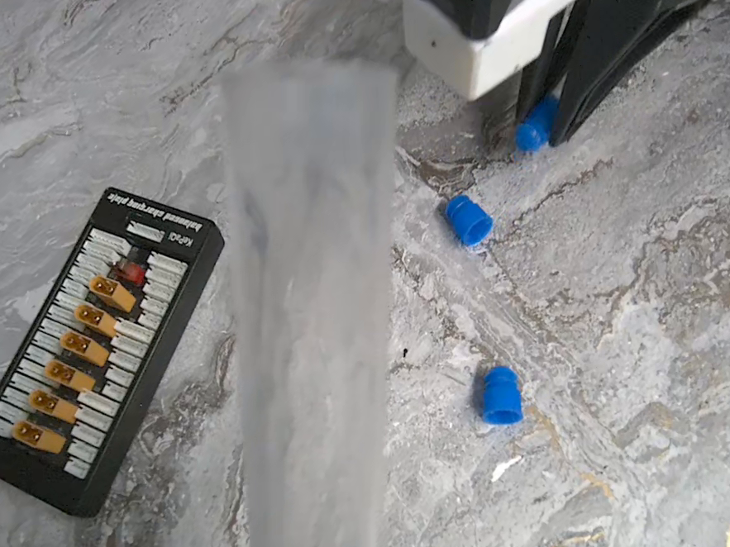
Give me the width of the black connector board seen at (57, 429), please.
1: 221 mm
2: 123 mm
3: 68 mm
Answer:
3: 68 mm
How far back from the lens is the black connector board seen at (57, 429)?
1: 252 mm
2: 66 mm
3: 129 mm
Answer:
1: 252 mm
